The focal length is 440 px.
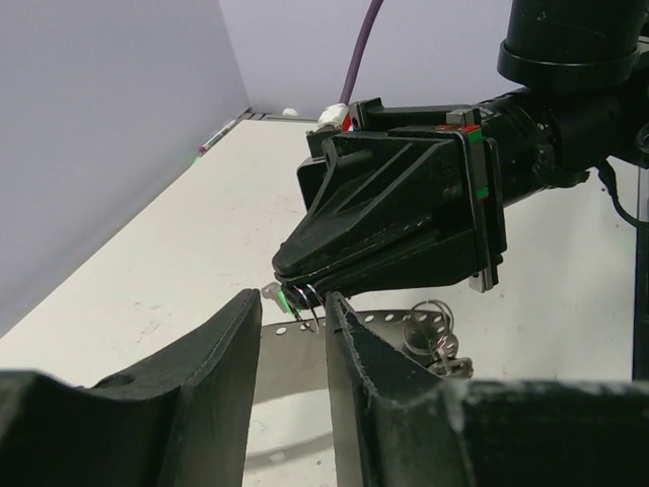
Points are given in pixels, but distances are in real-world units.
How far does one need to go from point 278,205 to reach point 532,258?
36.1 cm

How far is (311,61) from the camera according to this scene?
0.86 metres

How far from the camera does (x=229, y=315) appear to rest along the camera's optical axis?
0.375 feet

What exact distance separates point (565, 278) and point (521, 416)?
1.681 ft

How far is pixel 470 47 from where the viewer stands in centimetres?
71.3

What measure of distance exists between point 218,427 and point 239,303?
1.89 inches

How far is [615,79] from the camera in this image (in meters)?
0.21

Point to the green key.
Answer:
(282, 296)

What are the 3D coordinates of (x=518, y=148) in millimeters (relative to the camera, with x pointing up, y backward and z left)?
(44, -208, -90)

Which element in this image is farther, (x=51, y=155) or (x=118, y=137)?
(x=118, y=137)

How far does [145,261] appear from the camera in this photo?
0.64 meters

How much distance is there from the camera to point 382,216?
161mm

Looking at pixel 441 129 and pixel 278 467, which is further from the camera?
pixel 278 467

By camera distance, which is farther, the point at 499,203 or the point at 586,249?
the point at 586,249

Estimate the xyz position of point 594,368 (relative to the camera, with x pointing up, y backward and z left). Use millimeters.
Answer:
(-113, -400, -243)

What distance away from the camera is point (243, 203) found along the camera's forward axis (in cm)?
70.4

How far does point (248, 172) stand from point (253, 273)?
0.26 meters

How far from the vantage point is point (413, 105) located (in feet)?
2.70
